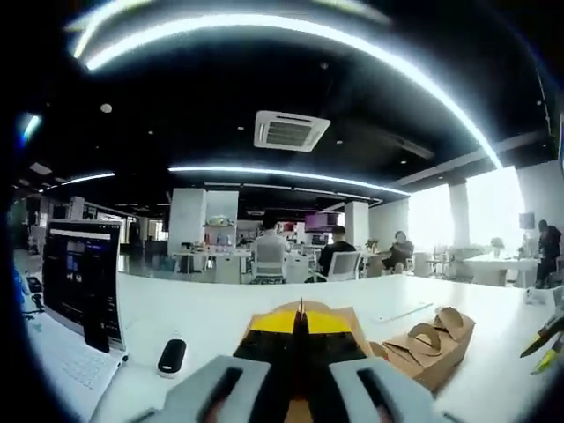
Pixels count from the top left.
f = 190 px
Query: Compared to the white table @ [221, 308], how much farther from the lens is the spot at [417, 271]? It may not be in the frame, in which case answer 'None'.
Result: Approximately 3.01 m
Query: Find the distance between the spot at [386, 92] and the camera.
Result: Approximately 1.60 m
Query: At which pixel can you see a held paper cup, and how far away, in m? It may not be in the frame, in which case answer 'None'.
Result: None
